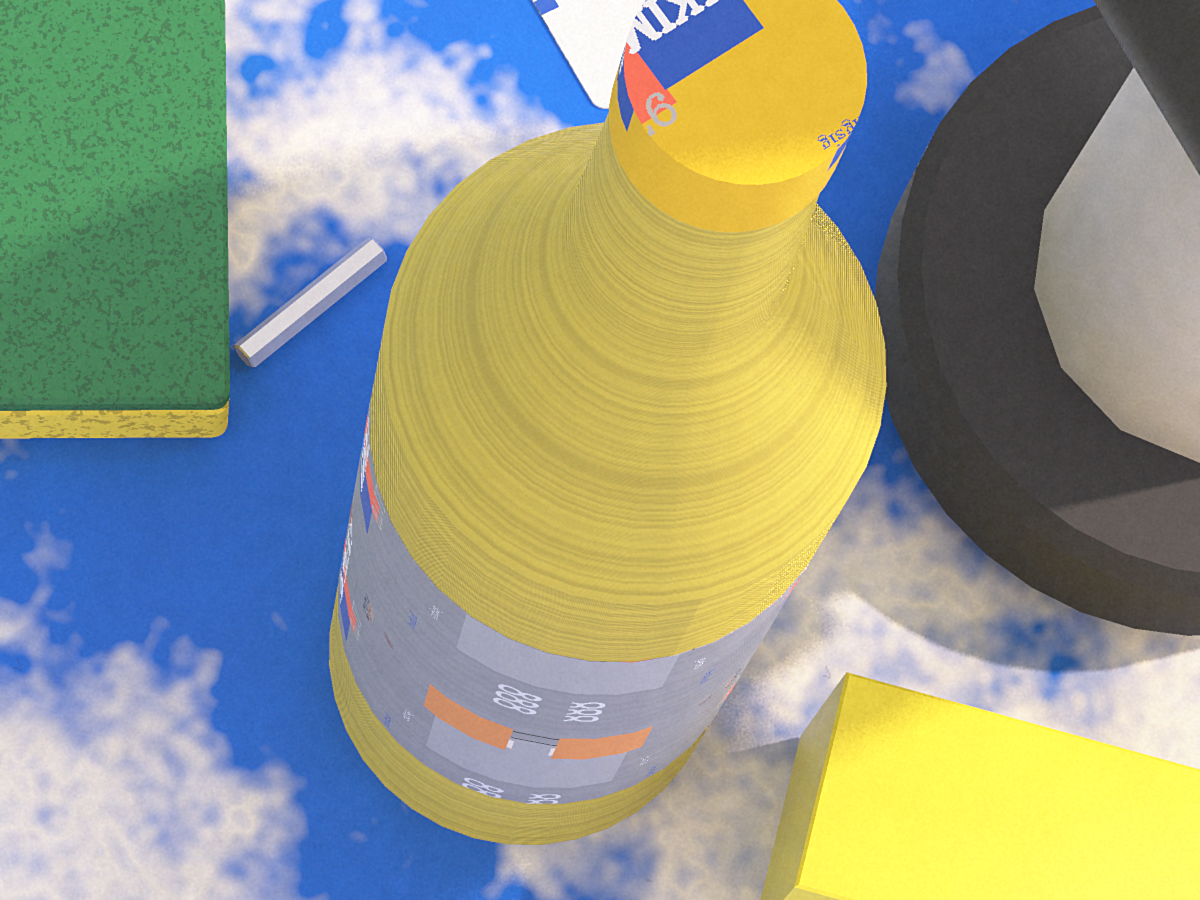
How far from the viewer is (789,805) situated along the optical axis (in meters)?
0.76

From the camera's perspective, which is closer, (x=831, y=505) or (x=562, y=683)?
(x=831, y=505)

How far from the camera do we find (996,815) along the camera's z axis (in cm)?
71.5

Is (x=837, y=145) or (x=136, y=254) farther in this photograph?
(x=136, y=254)

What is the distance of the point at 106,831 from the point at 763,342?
9.92 inches

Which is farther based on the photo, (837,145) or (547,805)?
(547,805)

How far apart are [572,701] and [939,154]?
17.8cm

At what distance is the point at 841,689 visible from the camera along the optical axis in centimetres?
72.1

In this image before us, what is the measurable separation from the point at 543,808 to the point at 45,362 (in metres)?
0.13

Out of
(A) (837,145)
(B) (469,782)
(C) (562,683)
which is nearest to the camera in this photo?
(A) (837,145)

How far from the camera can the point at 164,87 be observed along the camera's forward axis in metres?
0.77

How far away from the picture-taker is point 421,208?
795mm

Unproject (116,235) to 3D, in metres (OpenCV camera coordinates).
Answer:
(-0.093, -0.041, 0.760)

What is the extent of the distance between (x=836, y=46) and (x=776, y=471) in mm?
98

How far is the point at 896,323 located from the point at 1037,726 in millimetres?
93

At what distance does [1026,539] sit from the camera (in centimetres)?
76.2

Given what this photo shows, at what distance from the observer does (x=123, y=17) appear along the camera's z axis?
2.535ft

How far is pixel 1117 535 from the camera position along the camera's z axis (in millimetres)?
754

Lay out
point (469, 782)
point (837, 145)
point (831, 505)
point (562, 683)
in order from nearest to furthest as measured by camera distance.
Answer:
point (837, 145) < point (831, 505) < point (562, 683) < point (469, 782)

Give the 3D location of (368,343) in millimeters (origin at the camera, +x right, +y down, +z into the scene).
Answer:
(-46, -21, 786)

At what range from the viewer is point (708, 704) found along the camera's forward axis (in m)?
0.69

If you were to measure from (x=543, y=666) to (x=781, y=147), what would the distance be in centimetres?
16.2

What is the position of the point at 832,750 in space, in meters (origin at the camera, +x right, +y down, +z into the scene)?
(0.042, 0.054, 0.715)
